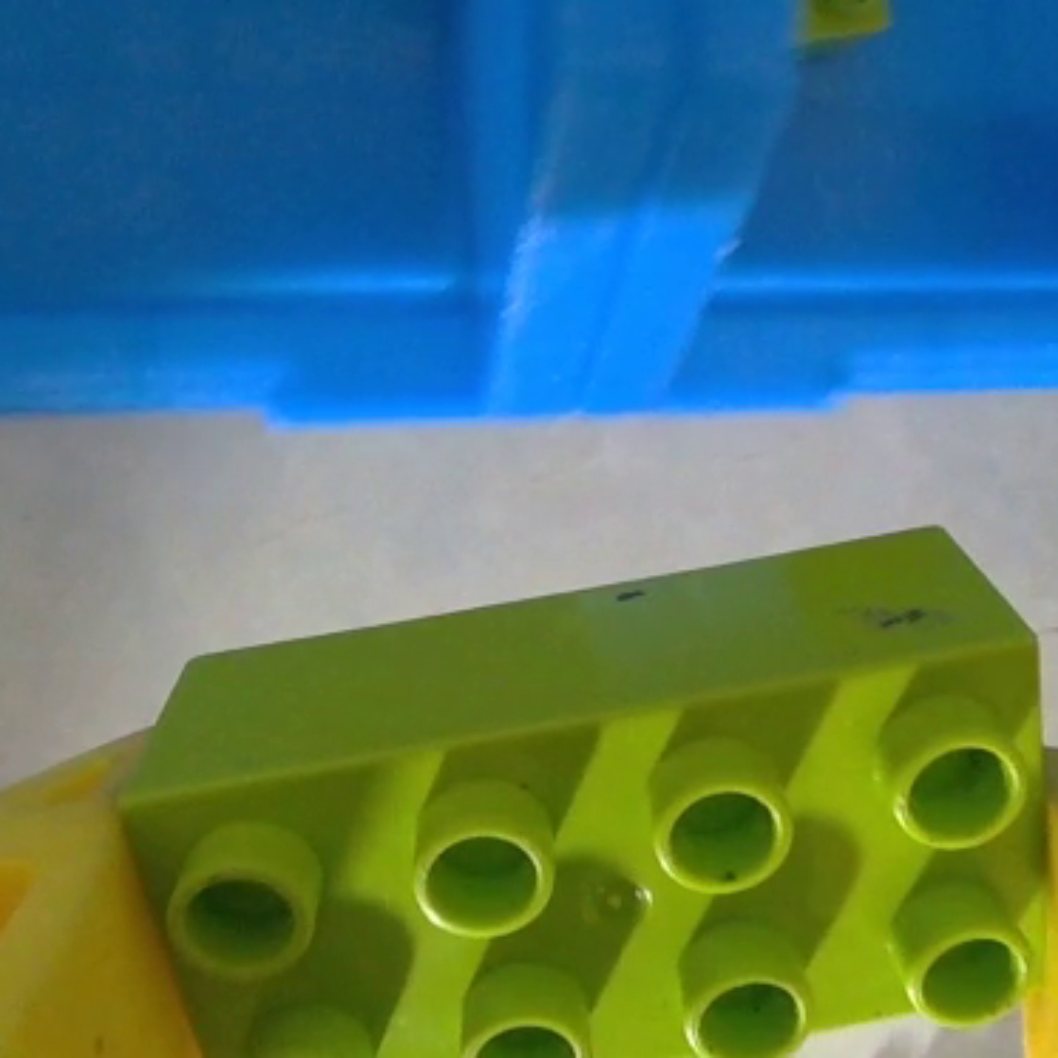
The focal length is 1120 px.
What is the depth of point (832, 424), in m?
0.23
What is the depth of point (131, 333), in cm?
14.4
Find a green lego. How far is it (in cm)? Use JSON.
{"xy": [713, 815], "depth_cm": 7.6}
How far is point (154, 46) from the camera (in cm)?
18.7
